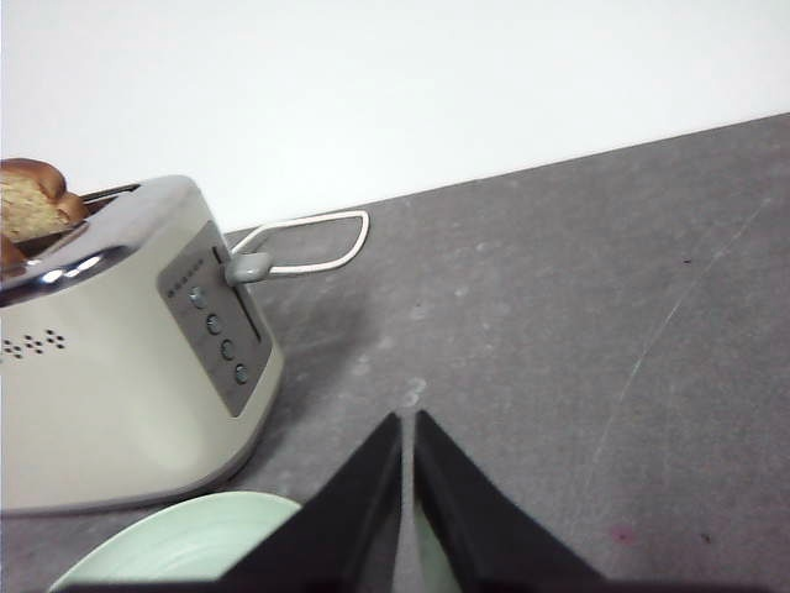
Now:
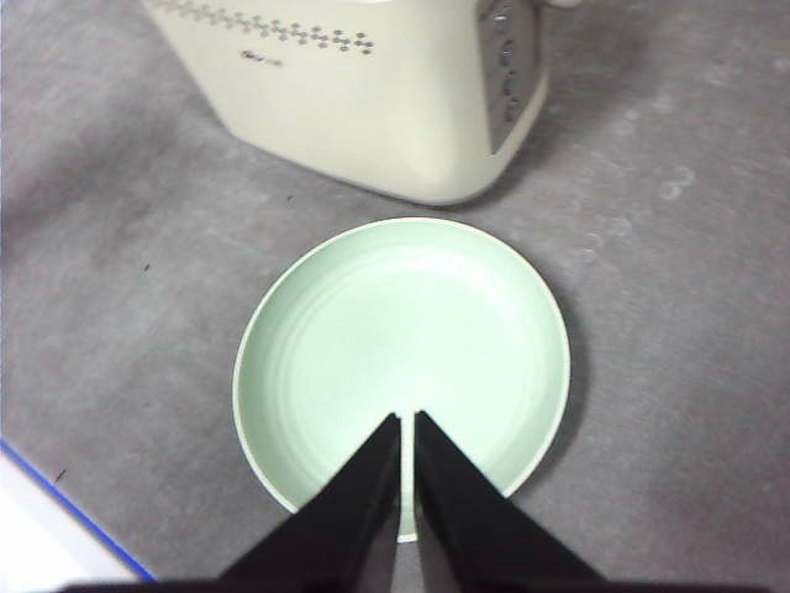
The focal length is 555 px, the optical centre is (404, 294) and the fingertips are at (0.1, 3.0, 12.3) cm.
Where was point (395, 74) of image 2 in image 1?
[99, 364]
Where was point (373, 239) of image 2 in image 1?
[124, 551]
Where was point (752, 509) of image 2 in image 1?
out of view
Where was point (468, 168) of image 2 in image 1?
[213, 438]
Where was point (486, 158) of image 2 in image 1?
[230, 423]
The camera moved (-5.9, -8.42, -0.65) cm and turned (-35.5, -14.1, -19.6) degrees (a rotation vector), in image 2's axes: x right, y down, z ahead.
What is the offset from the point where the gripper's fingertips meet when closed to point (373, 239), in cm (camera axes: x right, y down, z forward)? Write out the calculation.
Match in image 1: (124, 551)
Lens distortion: small
Corrected for the turn = (124, 551) rotated by (35.5, 14.1, 19.6) degrees = (282, 115)
Disparity in y = 115 − 239 = -124 px
Pixels from centre = 115 − 294 = -179 px
Depth = (focal length × move down − pixels from centre × move ahead) ÷ disparity = (555 × (-8.42) − (-179) × (-0.65)) ÷ (-124) = (-4673.1 − 116.35) ÷ (-124) = -4789.45 ÷ (-124) = 38.6 cm
Right of the camera = (x − centre x) × depth ÷ focal length = (373 − 404) × 38.6 ÷ 555 = -2.2 cm
Down from the camera = (y − centre y) × depth ÷ focal length = (239 − 294) × 38.6 ÷ 555 = -3.8 cm
Offset = (right, down, depth) − fingertips = (-2.2, -3.8, 38.6) − (0.1, 3.0, 12.3) = (-2.3, -6.8, 26.3) cm
Between the fingers? no
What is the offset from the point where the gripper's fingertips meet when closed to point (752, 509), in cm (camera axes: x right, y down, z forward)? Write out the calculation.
Match in image 1: out of view, so can't triangulate
Depth ≈ 27.7 cm
Right of the camera = (x − centre x) × depth ÷ focal length = (752 − 404) × 27.7 ÷ 555 = 17.4 cm
Down from the camera = (y − centre y) × depth ÷ focal length = (509 − 294) × 27.7 ÷ 555 = 10.7 cm
Offset = (right, down, depth) − fingertips = (17.4, 10.7, 27.7) − (0.1, 3.0, 12.3) = (17.3, 7.7, 15.4) cm
Between the fingers? no
